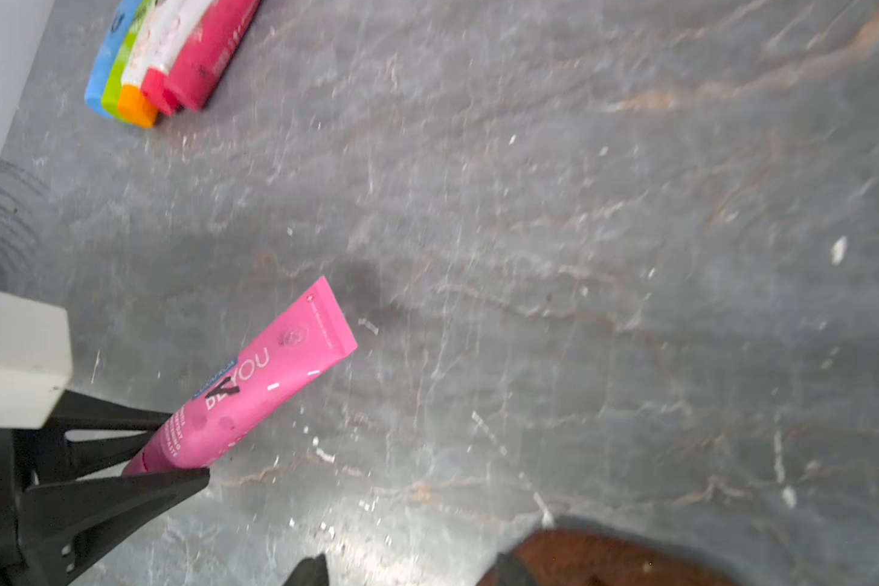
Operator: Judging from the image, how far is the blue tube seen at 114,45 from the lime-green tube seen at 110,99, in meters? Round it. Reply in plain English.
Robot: The distance of the blue tube seen at 114,45 from the lime-green tube seen at 110,99 is about 0.07 meters.
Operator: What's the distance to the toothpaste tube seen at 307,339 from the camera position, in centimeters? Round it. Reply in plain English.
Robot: The camera is separated from the toothpaste tube seen at 307,339 by 19 centimeters.
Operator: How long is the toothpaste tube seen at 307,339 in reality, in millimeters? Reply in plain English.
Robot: The physical length of the toothpaste tube seen at 307,339 comes to roughly 119 millimeters.
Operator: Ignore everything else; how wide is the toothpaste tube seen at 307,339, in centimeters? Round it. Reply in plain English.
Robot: To fit around the toothpaste tube seen at 307,339, the fingers should spread 3 centimeters.
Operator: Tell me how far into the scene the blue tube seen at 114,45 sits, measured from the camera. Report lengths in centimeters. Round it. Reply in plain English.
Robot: The blue tube seen at 114,45 appears at a camera distance of 37 centimeters.
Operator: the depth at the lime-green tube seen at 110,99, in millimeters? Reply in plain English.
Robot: Looking through the camera, the lime-green tube seen at 110,99 is about 347 millimeters away.
